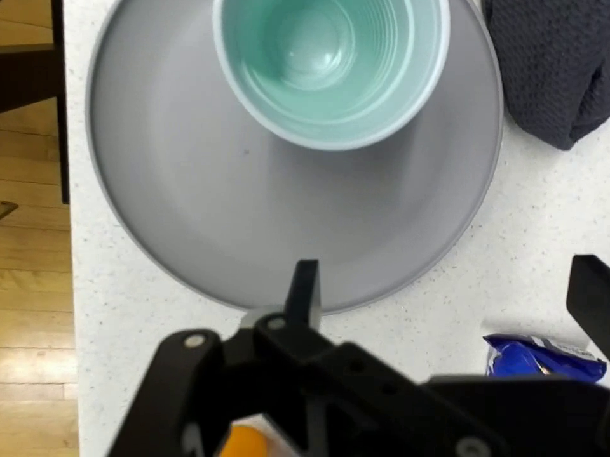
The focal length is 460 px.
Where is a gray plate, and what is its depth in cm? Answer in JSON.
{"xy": [201, 202], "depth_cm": 31.3}
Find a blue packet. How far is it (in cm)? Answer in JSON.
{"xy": [544, 360], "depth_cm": 37.7}
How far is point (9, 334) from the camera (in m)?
1.219
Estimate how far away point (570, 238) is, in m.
0.391
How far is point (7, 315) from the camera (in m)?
1.199
